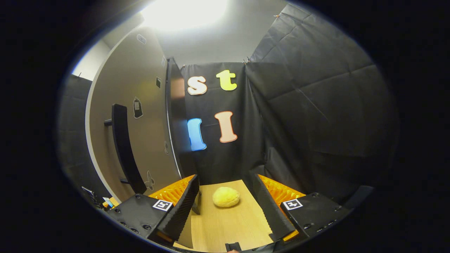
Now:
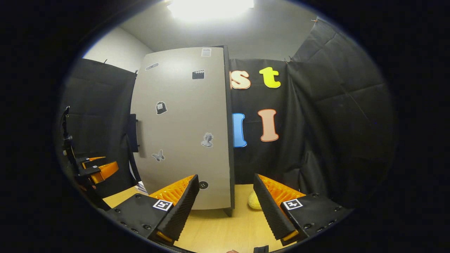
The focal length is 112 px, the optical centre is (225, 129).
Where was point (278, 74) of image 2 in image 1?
[235, 76]
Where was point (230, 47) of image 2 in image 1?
[189, 54]
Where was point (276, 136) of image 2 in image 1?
[235, 136]
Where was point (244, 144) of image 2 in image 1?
[204, 146]
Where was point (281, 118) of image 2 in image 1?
[238, 119]
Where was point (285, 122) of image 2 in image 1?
[244, 122]
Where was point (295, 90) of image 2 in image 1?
[252, 91]
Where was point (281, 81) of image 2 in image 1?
[237, 83]
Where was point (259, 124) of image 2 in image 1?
[216, 127]
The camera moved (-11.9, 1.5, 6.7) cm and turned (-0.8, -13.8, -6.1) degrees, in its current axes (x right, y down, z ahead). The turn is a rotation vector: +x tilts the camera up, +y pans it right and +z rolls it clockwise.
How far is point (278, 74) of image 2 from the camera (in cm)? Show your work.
Same point in image 1: (235, 76)
Lens distortion: too large to triangulate
Depth ≈ 91.9 cm
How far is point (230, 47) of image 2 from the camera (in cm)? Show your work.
Same point in image 1: (189, 54)
Lens distortion: too large to triangulate
Depth ≈ 101.7 cm
